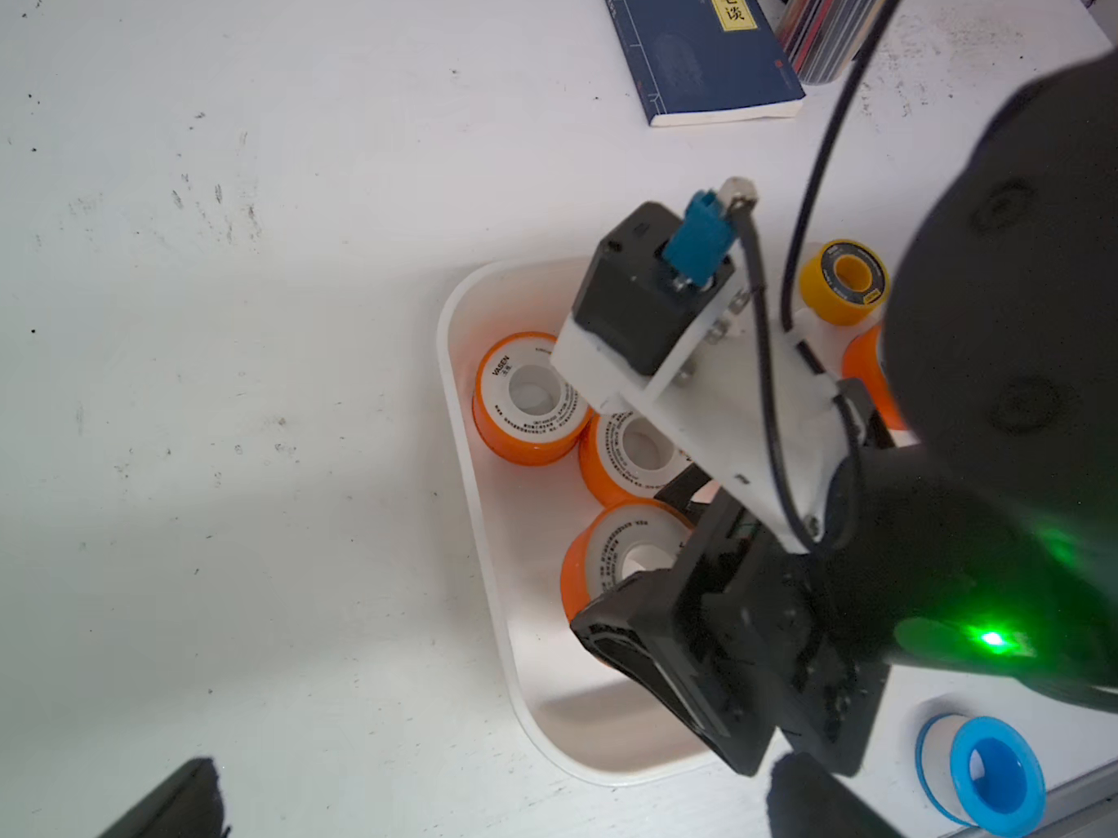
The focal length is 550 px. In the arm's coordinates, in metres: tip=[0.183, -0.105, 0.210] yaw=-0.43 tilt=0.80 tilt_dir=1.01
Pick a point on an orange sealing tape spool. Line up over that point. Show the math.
Orange sealing tape spool: pixel (530, 409)
Where the gripper would land: (462, 710)
Error right in the image ~ 0.035 m
Error up in the image ~ 0.156 m
Image right, in the arm's axes = (cos(yaw), sin(yaw)) = (cos(-0.43), sin(-0.43)) = (0.909, -0.417)
Image up, in the arm's axes = (-sin(yaw), cos(yaw)) = (0.417, 0.909)
Move = error right * image right + error up * image up = 0.035 * (0.909, -0.417) + 0.156 * (0.417, 0.909) = (0.097, 0.127) m
Target = tip + move = (0.183, -0.105) + (0.097, 0.127) = (0.280, 0.022) m
Length of the move = sqrt(0.097**2 + 0.127**2) = 0.160 m
Lined up already (within 0.02 m)? 0.160 >= 0.02, so no
